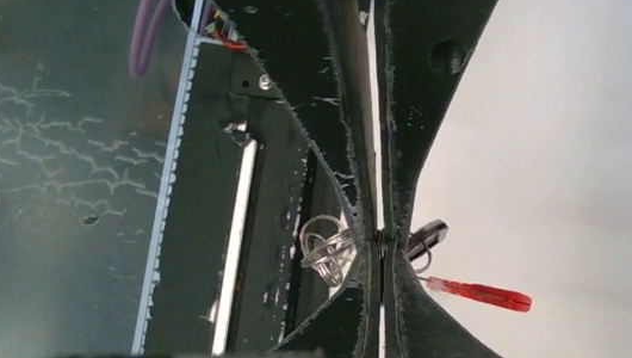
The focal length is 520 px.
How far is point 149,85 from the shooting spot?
502 millimetres

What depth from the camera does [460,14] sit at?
0.083m

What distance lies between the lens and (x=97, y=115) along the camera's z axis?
50.3cm

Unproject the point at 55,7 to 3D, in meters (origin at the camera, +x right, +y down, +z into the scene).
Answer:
(-0.243, -0.161, 0.528)

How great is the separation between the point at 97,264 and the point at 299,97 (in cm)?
42.8

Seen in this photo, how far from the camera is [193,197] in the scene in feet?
1.567

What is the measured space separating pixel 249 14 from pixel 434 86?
0.037 metres

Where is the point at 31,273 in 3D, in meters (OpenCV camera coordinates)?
(-0.248, 0.084, 0.487)

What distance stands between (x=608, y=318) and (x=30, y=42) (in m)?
0.585

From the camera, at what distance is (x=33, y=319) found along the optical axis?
1.575ft

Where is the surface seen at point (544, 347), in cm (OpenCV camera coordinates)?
(19.6, 14.6, 41.6)

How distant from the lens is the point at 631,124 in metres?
0.434

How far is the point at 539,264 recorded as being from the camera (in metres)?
0.428

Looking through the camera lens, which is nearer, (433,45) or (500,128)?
(433,45)

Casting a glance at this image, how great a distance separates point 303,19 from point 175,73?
1.435ft

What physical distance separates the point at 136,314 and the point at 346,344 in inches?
16.91

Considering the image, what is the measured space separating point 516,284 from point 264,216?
0.758 feet

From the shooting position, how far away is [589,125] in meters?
0.440

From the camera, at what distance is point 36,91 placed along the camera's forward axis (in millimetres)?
515

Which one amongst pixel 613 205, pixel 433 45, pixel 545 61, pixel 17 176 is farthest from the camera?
pixel 17 176

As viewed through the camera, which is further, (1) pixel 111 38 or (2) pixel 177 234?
(1) pixel 111 38

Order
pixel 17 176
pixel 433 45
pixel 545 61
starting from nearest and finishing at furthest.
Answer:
pixel 433 45
pixel 545 61
pixel 17 176

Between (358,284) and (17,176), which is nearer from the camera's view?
(358,284)
